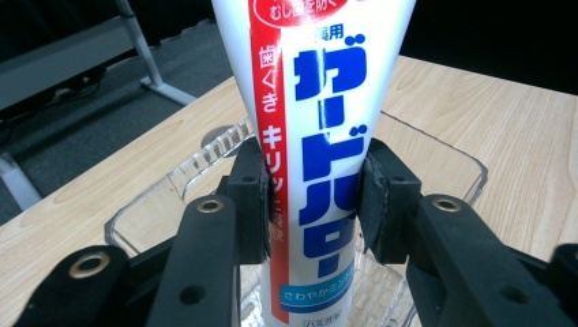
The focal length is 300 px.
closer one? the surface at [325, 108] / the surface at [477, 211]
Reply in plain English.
The surface at [325, 108] is closer to the camera.

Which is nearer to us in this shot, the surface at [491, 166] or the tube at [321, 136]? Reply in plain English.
That's the tube at [321, 136].

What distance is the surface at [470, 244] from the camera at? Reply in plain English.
The surface at [470, 244] sits about 6.1cm away.

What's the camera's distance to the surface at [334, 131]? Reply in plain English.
Looks like 8.4cm.

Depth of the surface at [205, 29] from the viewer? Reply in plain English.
Roughly 210.4cm.

